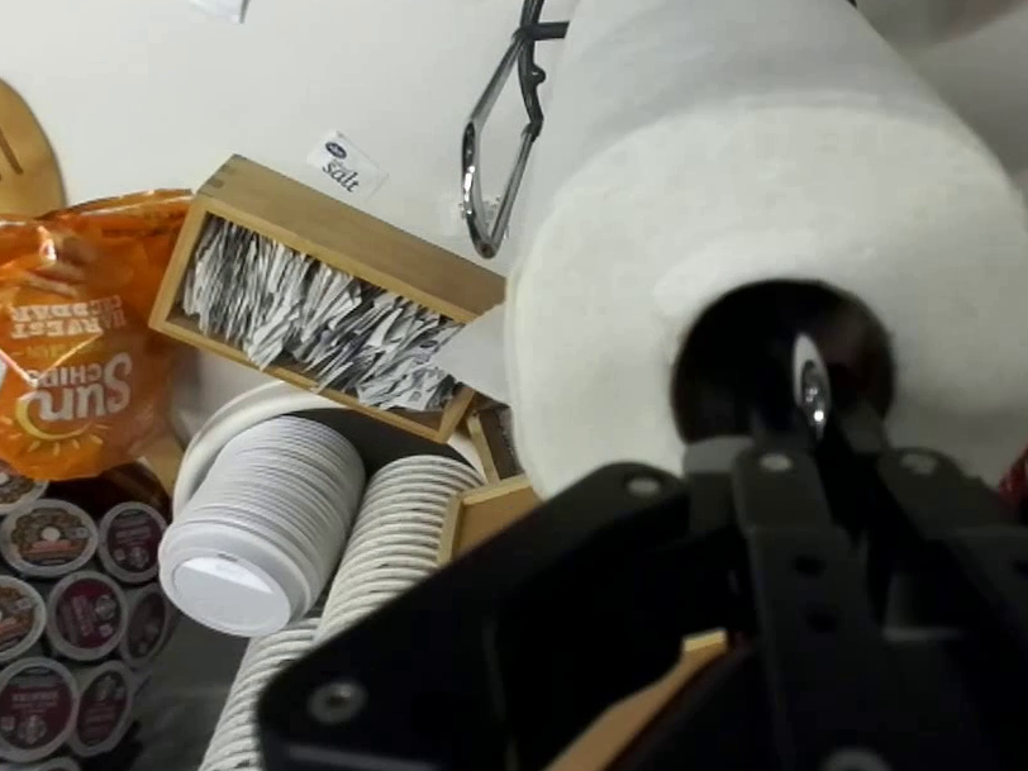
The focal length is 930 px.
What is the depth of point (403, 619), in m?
0.095
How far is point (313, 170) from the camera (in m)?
0.527
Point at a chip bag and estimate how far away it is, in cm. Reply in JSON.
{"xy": [75, 348], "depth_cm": 49.4}
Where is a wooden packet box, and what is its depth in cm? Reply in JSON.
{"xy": [362, 220], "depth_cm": 53.4}
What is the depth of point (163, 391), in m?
0.559
